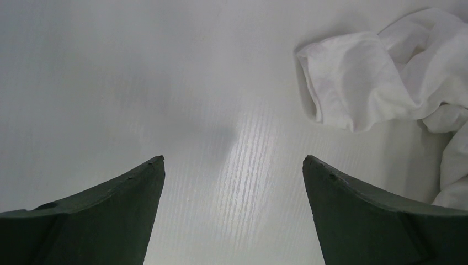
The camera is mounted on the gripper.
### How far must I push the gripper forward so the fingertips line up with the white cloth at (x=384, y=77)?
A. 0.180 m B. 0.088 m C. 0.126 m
B. 0.088 m

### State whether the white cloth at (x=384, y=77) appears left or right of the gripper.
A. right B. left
A. right

